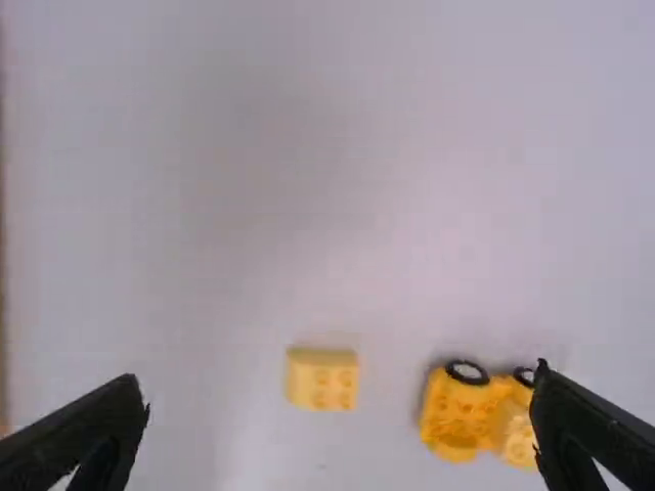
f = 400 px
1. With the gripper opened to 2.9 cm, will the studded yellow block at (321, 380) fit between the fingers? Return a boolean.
False
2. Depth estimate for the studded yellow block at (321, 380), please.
0.254 m
